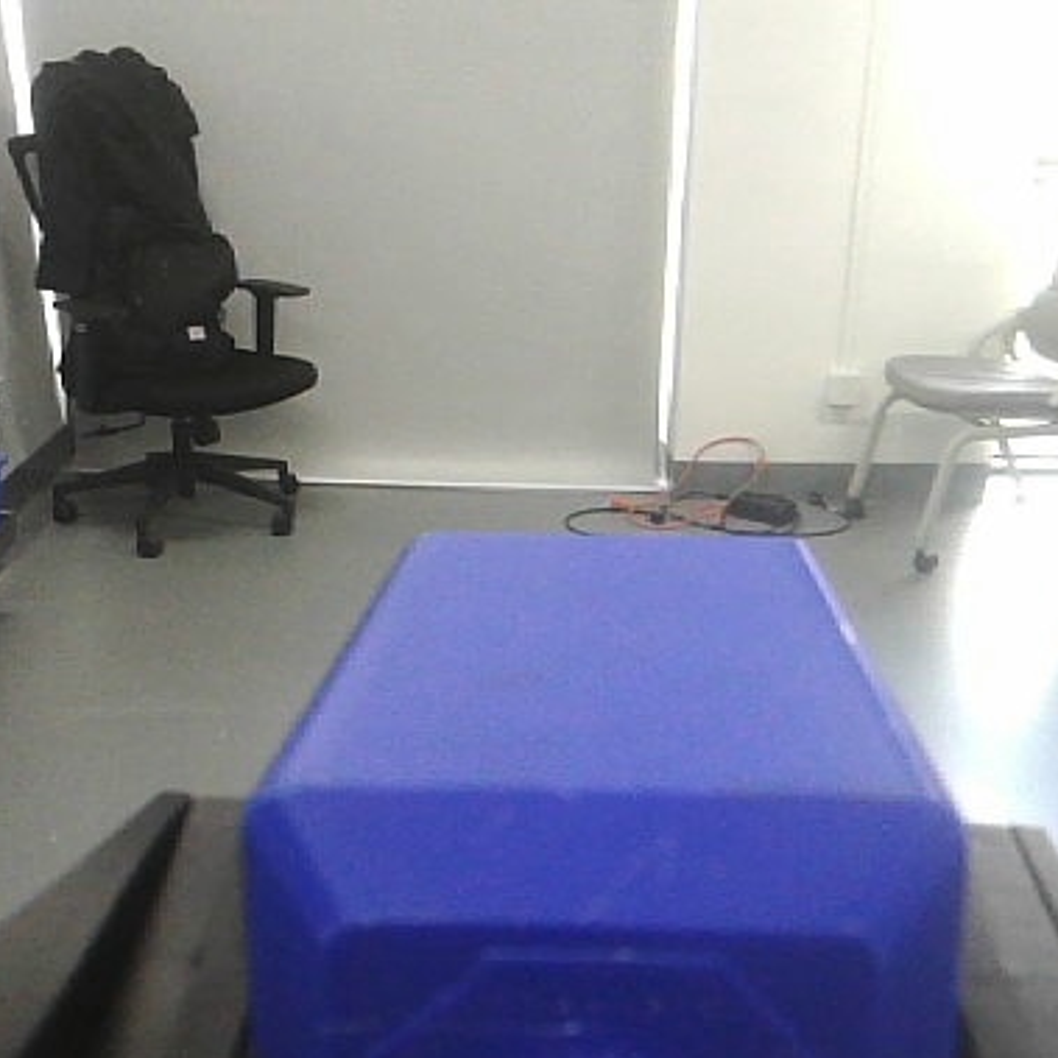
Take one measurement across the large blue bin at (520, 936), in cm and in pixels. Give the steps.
Actual size ≈ 4.0 cm
Opposite edges: (249, 936), (956, 936)
Size in pixels = 956 − 249 = 707 px
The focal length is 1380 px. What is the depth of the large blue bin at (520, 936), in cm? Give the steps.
Distance from the camera = focal length × actual size / size in pixels = 1380 × 4.0 / 707 = 7.8 cm
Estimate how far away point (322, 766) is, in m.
0.083
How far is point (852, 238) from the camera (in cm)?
331.8
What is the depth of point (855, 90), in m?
3.230
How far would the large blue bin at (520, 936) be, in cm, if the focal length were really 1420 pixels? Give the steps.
Distance from the camera = focal length × actual size / size in pixels = 1420 × 4.0 / 707 = 8.0 cm
